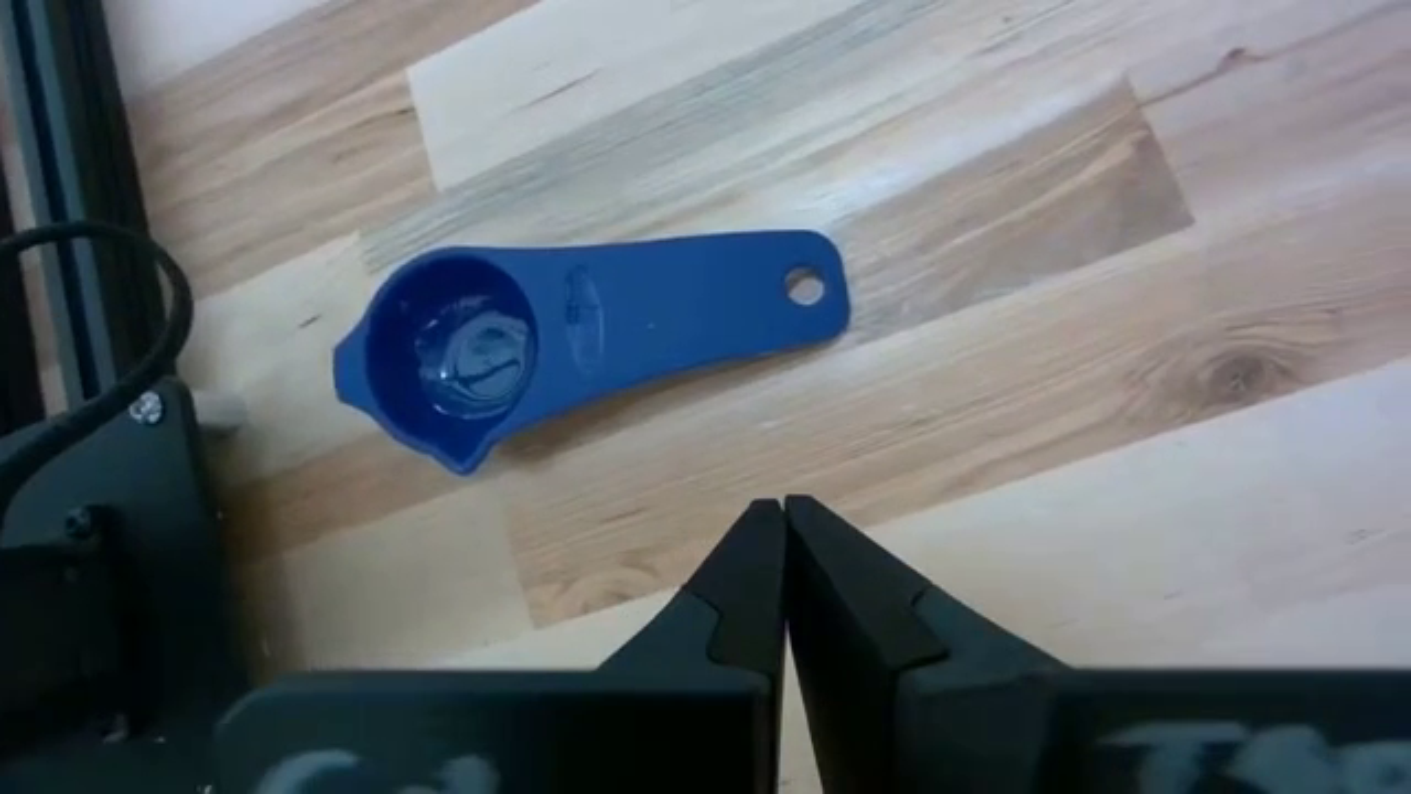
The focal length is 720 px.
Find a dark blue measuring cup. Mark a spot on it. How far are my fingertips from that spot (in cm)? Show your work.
Where the fingertips would meet: at (778, 529), depth ≈ 11.0 cm
Dark blue measuring cup: at (563, 340), depth ≈ 17.9 cm
Forward = object depth - fingertip depth = 17.9 - 11.0 = 6.9 cm
Right of the fingertips ≈ -4.7 cm
Down from the fingertips ≈ -3.5 cm
Straight-line distance = √(forward² + right² + down²) = √(6.9² + (-4.7)² + (-3.5)²) = 9.1 cm
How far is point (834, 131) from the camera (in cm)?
19.0
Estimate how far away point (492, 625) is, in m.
0.199
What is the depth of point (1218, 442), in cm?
16.3
